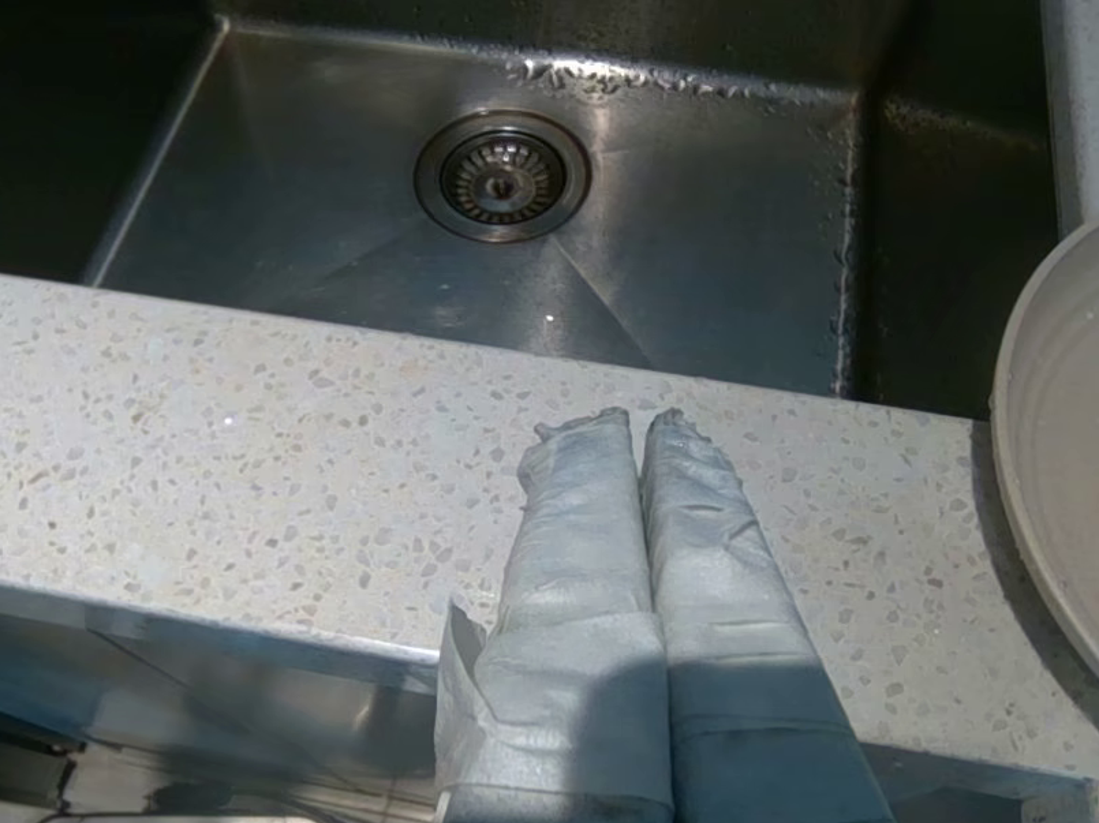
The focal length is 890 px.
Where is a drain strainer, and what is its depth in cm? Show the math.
Pixel: (504, 172)
Edges: (415, 176), (587, 176)
Size in pixels = 587 − 415 = 172 px
Real size ≈ 11.7 cm
Distance = focal length × real size / size in pixels = 890 × 11.7 / 172 = 60.5 cm
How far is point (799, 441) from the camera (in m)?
0.259
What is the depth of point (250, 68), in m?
0.646
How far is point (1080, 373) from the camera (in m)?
0.253
